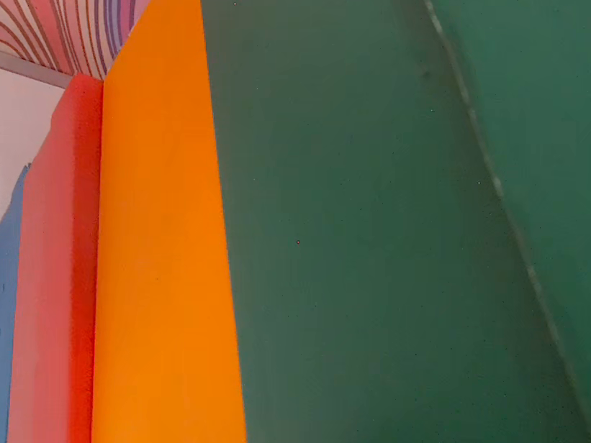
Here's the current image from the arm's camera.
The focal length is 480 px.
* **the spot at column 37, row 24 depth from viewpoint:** 0.525 m
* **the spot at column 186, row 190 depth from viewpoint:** 0.181 m
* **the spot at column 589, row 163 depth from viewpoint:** 0.072 m
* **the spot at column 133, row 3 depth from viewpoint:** 0.535 m
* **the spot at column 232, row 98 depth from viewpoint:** 0.160 m
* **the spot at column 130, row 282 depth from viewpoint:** 0.205 m
